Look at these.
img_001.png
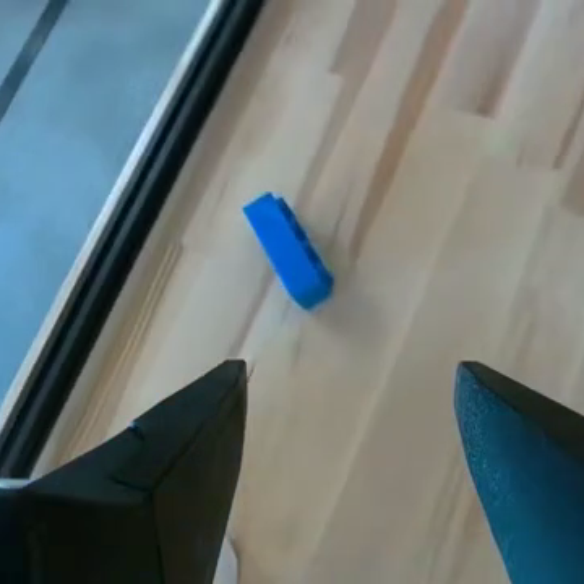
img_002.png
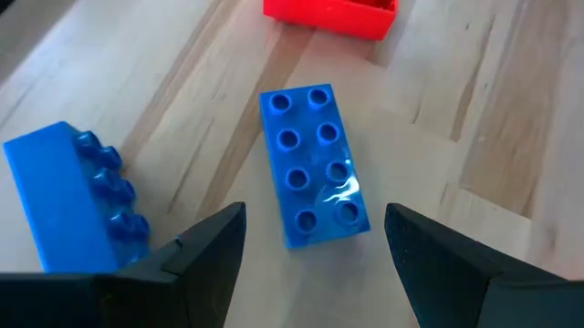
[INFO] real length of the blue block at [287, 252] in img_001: 7.1cm.
